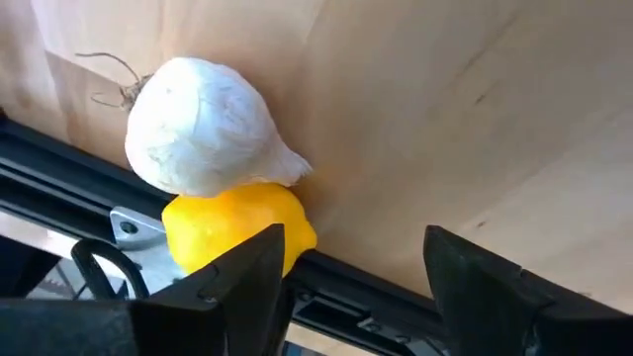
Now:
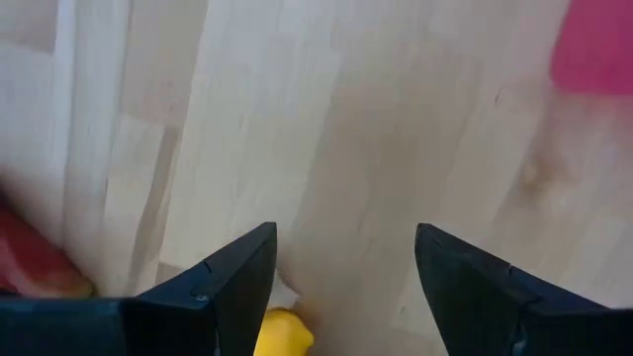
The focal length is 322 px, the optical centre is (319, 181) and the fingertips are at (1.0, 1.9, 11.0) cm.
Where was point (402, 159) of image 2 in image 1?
out of view
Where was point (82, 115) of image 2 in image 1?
out of view
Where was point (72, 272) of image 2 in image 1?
out of view
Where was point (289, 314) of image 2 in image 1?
[285, 197]
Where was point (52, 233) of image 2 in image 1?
out of view
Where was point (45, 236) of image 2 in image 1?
out of view
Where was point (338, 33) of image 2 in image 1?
out of view
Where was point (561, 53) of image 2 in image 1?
out of view
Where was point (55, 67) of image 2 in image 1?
out of view
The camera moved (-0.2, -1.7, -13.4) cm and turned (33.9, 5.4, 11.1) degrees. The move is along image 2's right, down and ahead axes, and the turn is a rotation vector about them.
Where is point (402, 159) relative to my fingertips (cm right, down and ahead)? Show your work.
In image 1: out of view, so can't triangulate
Depth by eye ≈ 22.8 cm
Right of the camera = (x − centre x) × depth ÷ focal length = (402 − 319) × 22.8 ÷ 322 = 5.9 cm
Down from the camera = (y − centre y) × depth ÷ focal length = (159 − 181) × 22.8 ÷ 322 = -1.6 cm
Offset = (right, down, depth) − fingertips = (5.9, -1.6, 22.8) − (1.0, 1.9, 11.0) = (4.9, -3.5, 11.8) cm
Would the fingertips close on that exact spot? no
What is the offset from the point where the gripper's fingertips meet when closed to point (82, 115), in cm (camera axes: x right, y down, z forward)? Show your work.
In image 1: out of view, so can't triangulate
Depth by eye ≈ 22.5 cm
Right of the camera ≈ -16.8 cm
Down from the camera ≈ -4.7 cm
Offset = (right, down, depth) − fingertips = (-16.8, -4.7, 22.5) − (1.0, 1.9, 11.0) = (-17.8, -6.6, 11.5) cm
Would the fingertips close on that exact spot? no
